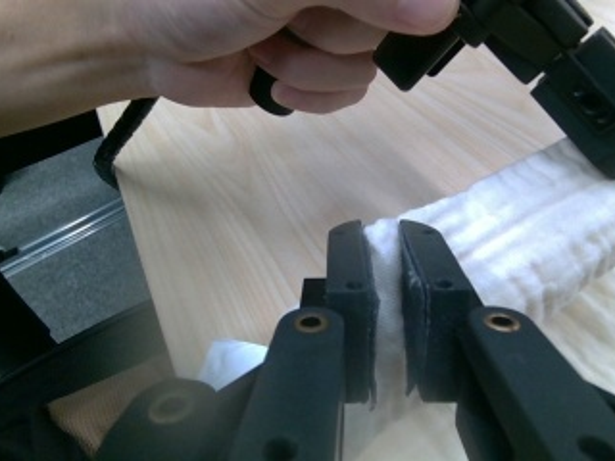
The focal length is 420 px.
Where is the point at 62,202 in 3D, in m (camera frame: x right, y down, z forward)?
(-0.772, -0.088, 1.389)

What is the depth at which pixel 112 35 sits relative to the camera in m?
0.159

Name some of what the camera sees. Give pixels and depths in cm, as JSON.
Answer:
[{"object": "towel", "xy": [550, 225], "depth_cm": 10.9}]

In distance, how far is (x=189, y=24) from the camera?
13.8 cm

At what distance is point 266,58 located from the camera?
15.8 cm

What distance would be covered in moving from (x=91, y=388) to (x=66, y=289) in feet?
3.159

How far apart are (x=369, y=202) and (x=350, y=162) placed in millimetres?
36

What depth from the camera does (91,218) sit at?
1.314 metres

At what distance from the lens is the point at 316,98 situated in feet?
0.555

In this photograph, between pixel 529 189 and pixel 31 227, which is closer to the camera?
pixel 529 189

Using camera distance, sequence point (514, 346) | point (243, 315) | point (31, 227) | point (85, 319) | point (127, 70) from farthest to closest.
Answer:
point (31, 227) → point (85, 319) → point (243, 315) → point (127, 70) → point (514, 346)

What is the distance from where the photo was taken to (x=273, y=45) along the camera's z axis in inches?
6.06

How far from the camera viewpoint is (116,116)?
0.342m

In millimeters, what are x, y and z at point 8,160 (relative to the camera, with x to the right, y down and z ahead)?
(-921, -218, 1370)

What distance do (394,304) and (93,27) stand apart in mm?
150

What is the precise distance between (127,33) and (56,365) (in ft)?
1.134

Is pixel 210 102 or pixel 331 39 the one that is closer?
pixel 331 39

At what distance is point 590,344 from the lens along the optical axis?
0.151m
